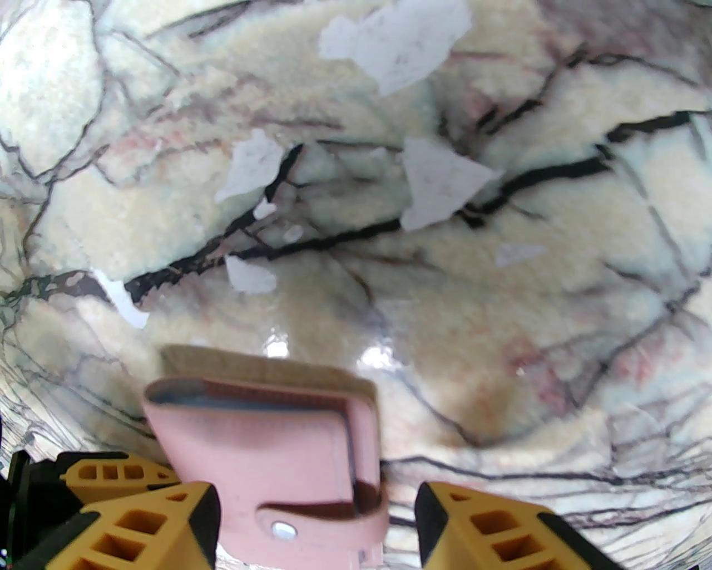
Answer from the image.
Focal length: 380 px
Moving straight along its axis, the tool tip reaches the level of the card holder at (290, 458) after 1 cm.
